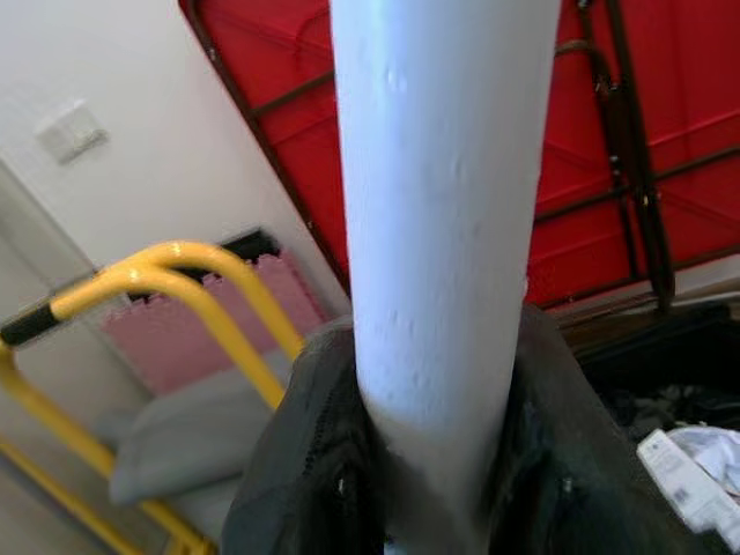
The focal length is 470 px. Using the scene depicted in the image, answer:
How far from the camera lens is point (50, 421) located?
33.30 inches

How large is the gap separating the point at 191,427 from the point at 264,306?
13.12 inches

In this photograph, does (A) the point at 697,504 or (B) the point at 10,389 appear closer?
(A) the point at 697,504

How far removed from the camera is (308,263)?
3.379 ft

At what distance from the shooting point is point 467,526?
7.2 centimetres

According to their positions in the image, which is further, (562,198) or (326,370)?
(562,198)

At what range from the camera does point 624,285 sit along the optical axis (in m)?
0.899

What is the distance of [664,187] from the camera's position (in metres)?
0.821

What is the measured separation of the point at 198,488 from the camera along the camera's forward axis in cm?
89.4

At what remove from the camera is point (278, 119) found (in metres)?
0.824

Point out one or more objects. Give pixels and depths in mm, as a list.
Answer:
- white handle (445,230): 56 mm

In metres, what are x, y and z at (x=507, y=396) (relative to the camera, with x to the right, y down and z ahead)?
(0.019, 0.017, 0.066)

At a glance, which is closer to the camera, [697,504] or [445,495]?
[445,495]

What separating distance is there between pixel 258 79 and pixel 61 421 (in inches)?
28.09

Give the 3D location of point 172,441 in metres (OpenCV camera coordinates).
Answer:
(-0.379, 0.318, 0.887)

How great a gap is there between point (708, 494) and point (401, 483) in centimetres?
66.0

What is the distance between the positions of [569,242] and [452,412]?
2.936 feet

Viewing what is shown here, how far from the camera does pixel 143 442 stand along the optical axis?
0.902 metres
